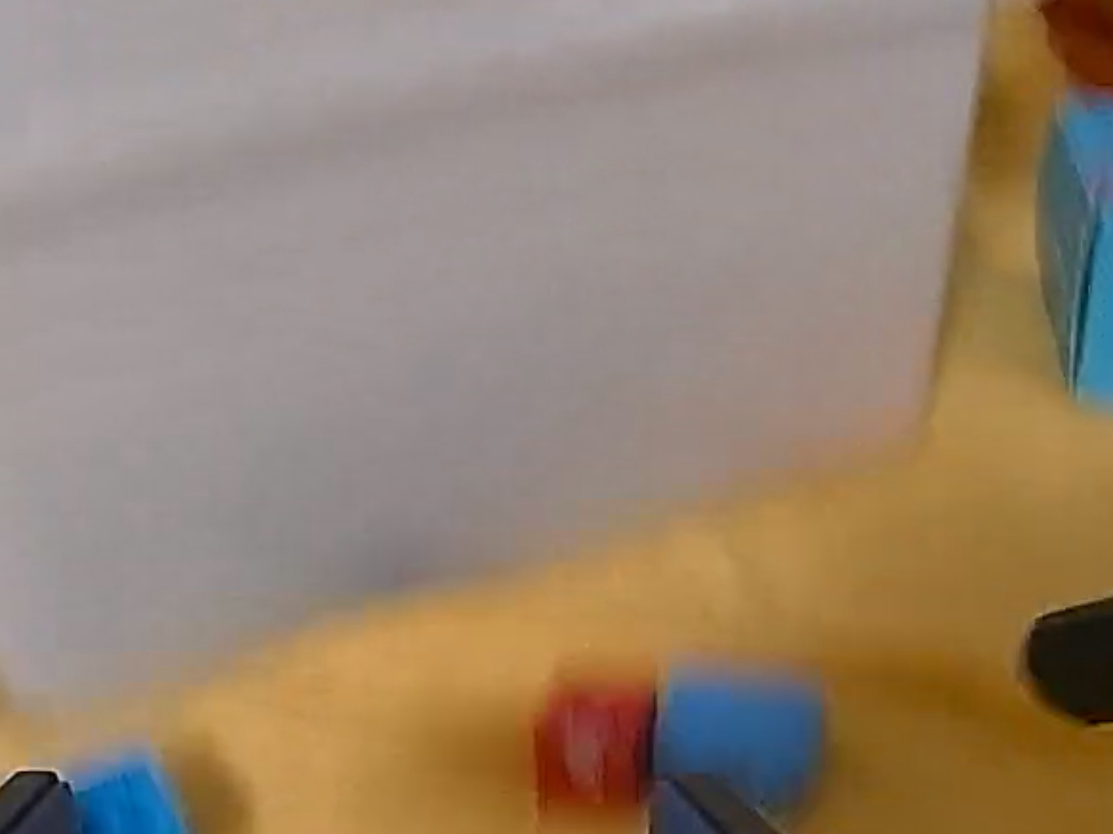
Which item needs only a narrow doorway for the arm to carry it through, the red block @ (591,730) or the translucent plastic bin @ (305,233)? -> the red block
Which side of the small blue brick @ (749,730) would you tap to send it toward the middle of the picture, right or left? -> right
